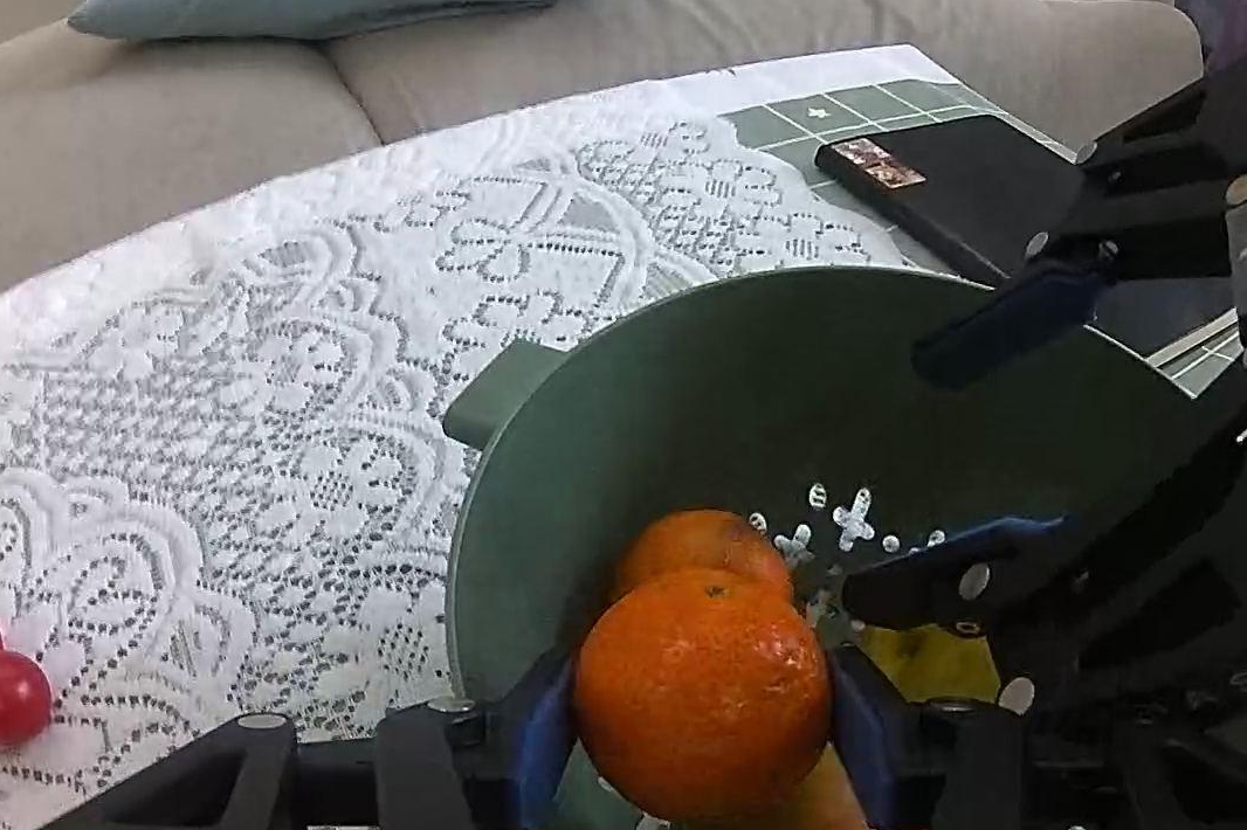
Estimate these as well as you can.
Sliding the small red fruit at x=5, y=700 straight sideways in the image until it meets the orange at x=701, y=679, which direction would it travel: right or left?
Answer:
right
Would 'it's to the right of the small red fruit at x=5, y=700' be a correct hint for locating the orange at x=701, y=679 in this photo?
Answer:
yes
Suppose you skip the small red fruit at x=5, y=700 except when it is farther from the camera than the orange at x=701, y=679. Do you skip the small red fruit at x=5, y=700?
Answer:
no
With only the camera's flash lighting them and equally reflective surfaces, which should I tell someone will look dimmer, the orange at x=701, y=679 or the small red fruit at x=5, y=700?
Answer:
the small red fruit
